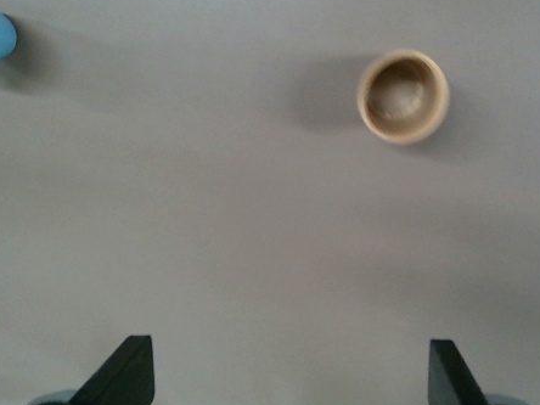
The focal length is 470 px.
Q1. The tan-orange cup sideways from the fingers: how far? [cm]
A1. 10 to the right

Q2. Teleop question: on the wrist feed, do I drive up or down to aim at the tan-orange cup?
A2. up

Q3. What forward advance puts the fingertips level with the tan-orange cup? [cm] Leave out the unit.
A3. 39

